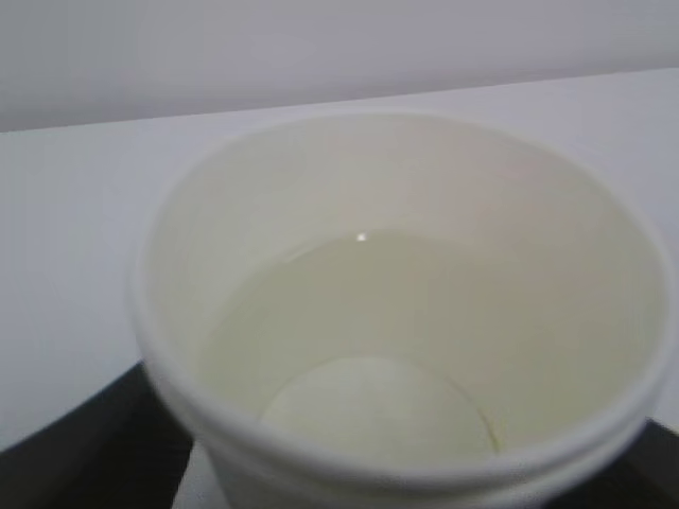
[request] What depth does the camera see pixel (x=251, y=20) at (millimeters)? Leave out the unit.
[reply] 290
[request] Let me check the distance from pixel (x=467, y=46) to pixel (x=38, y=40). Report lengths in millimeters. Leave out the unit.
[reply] 242
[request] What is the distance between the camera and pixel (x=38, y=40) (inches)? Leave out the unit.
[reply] 10.7
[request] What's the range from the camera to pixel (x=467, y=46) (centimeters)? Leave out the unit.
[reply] 32.6
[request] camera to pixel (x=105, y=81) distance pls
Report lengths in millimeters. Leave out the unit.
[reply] 289
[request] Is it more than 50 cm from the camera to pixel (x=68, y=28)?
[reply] no
